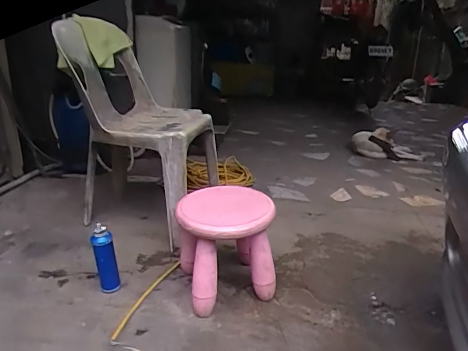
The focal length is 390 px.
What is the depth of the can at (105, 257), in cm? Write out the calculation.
Edge pixels: (98, 222), (111, 292)
Real size ≈ 22.3 cm
Size in the image = √((111 - 98)² + (292 - 222)²) = 71 px
Depth = focal length × real size / size in the image = 390 × 22.3 / 71 = 122.5 cm
